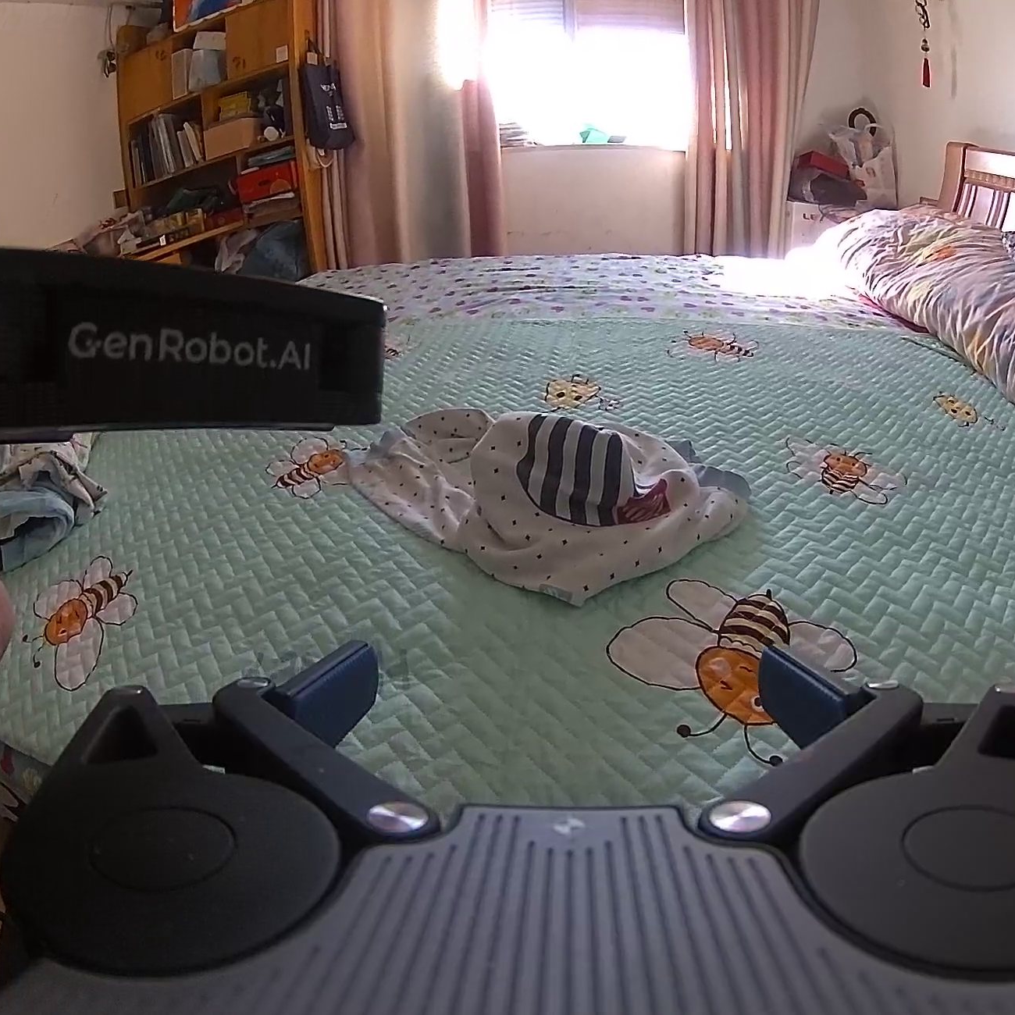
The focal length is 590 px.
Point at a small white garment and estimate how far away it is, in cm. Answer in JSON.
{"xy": [568, 509], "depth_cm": 46.9}
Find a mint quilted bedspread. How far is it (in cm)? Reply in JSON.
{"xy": [914, 519], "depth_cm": 50.3}
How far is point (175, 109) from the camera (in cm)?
164.4
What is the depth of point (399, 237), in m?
2.234
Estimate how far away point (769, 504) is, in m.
0.531
